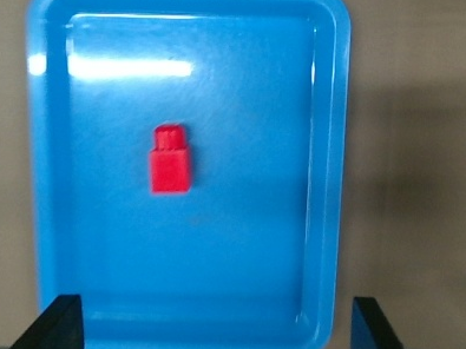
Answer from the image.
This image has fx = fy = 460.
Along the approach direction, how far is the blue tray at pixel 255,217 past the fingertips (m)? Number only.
0.258

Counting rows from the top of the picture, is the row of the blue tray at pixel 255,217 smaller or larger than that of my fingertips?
smaller

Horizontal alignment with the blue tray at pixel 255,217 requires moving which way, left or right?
right

